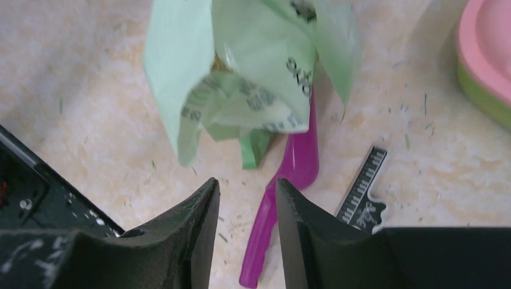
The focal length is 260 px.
| the purple plastic scoop at (299, 170) lateral offset (cm; count right as positive) | +5.2 |
| sideways alignment to the light green printed plastic bag at (233, 50) (cm; use signs: + is right) | -0.8 |
